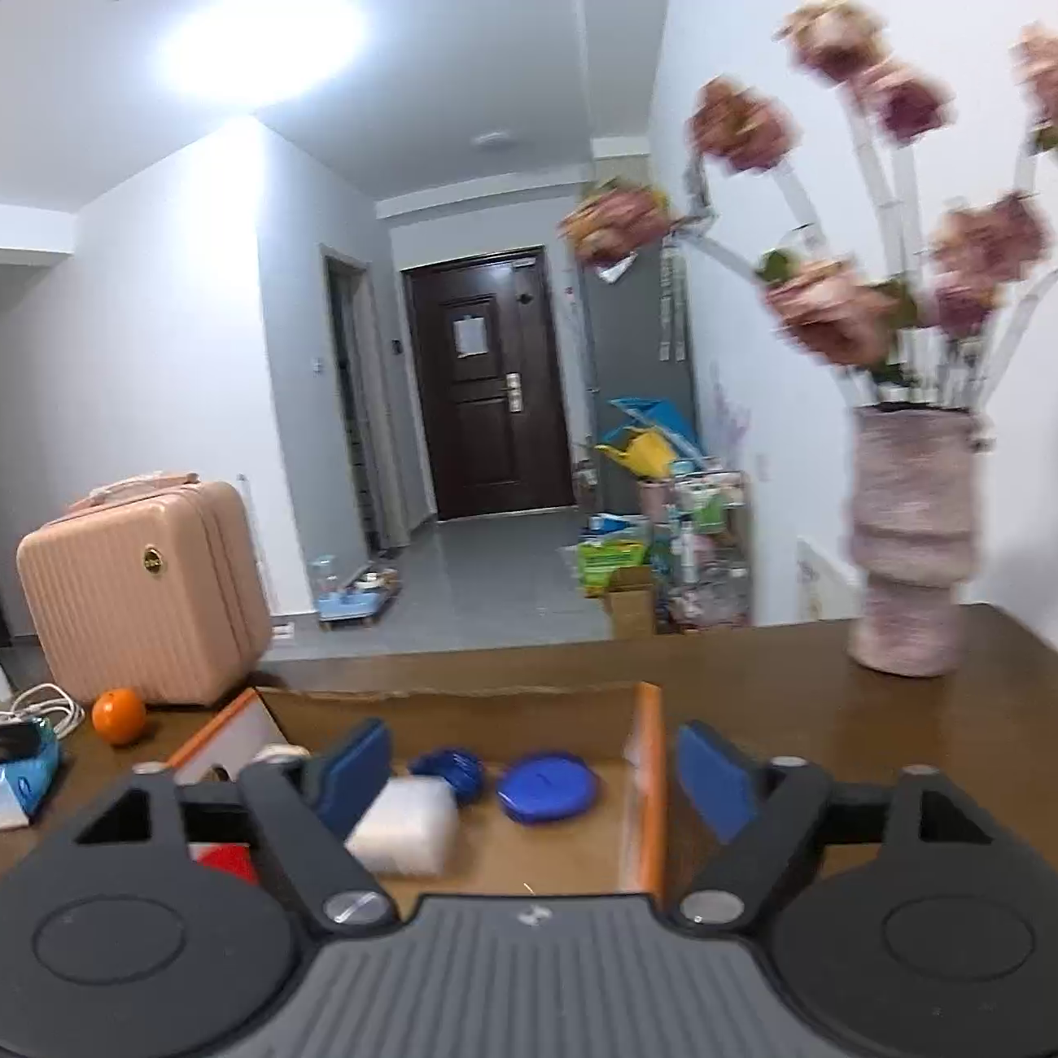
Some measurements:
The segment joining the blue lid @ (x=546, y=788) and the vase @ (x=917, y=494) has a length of 36.5 centimeters.
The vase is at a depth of 41.2 centimeters.
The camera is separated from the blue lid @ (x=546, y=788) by 39.2 centimeters.
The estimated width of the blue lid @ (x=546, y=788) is 6.7 centimeters.
